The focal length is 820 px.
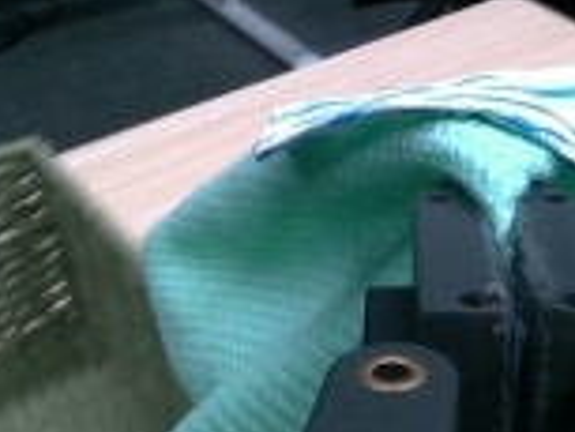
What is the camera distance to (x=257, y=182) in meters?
0.15

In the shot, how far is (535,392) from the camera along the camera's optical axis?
0.08 m

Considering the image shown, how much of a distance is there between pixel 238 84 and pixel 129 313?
61.02 inches

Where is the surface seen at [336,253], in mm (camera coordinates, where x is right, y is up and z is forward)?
(9, -6, 139)

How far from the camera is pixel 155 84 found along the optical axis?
1.86 meters

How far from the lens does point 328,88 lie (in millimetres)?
641

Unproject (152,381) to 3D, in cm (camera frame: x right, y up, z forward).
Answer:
(-5.7, -7.2, 37.5)

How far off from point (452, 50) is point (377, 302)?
638 millimetres

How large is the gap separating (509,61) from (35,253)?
0.44 meters

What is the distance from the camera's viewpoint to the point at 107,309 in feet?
1.27

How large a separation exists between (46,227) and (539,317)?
351 millimetres

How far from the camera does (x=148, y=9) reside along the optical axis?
2122mm

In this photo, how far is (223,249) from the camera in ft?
0.51

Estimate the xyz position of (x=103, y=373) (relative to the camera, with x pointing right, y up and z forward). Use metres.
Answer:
(-0.087, -0.077, 0.420)

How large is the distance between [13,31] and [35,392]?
1.75 m

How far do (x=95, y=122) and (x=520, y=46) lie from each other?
1194 mm

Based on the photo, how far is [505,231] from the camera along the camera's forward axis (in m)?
0.10

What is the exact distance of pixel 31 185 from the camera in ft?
1.26
